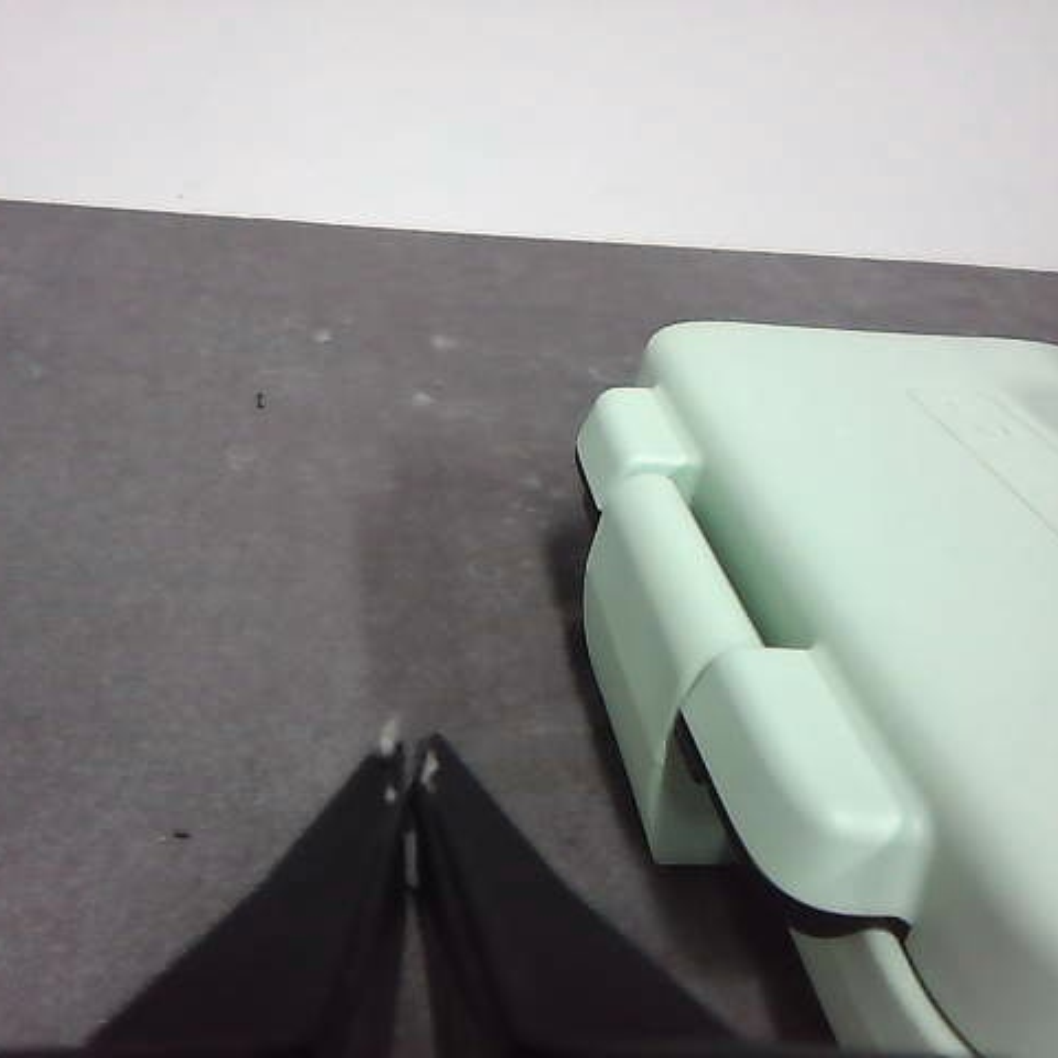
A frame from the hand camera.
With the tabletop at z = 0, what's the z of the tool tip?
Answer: I'd estimate 11.3 cm.
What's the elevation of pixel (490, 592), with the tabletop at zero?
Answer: Its height is 0.0 cm.
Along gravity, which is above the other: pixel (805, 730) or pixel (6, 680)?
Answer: Pixel (805, 730) is higher.
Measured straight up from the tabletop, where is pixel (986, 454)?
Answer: Its height is 8.6 cm.
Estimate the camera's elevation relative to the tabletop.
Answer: The camera is at 20.5 cm.
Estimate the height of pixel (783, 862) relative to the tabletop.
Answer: It's 6.1 cm up.
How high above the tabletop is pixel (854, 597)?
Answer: Its height is 8.4 cm.
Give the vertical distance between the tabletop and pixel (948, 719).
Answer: Its height is 8.4 cm.
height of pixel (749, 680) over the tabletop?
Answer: It's 7.5 cm up.
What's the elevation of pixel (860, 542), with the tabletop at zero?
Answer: Its height is 8.5 cm.
